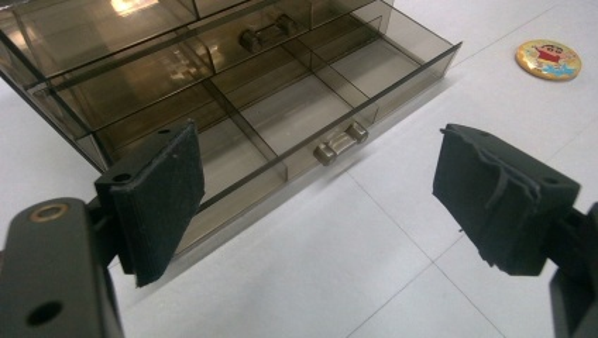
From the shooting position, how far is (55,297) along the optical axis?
0.045 metres

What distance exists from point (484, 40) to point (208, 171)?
9.71 inches

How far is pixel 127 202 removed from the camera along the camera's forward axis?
6.4cm

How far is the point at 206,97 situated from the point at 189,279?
11.8 centimetres

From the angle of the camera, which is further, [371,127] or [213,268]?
[371,127]

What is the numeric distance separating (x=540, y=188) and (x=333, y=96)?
0.165 metres

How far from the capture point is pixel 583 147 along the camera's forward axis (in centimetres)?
19.3

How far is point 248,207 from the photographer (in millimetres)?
168

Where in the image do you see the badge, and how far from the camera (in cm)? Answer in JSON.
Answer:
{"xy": [547, 58], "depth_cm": 23.1}

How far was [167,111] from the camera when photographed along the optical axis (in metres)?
0.200

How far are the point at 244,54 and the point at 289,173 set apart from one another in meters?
0.074

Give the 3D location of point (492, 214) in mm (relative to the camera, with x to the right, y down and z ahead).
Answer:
(47, 11, 73)

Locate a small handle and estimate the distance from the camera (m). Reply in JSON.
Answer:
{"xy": [339, 141], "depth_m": 0.175}

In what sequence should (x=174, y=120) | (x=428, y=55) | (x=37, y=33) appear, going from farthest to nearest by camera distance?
(x=428, y=55) → (x=174, y=120) → (x=37, y=33)

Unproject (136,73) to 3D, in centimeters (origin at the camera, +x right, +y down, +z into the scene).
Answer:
(-7.9, -4.6, 14.7)

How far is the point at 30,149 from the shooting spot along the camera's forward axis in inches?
7.49

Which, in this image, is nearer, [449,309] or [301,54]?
[449,309]

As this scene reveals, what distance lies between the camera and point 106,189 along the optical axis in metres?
0.065

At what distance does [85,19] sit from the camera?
0.425 ft
